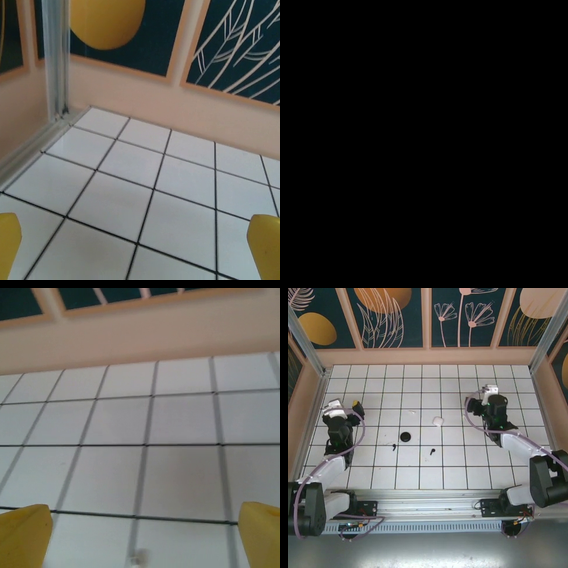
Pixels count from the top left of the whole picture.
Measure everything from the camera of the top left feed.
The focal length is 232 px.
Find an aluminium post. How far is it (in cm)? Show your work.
Pixel: (56, 58)
Opposite edges: (45, 61), (69, 60)
Apparent size = √((69 - 45)² + (61 - 60)²) = 24 px
Actual size ≈ 5.2 cm
Depth = focal length × actual size / apparent size = 232 × 5.2 / 24 = 50.3 cm
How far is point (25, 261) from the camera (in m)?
0.252
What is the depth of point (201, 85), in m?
0.466
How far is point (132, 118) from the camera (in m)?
0.546
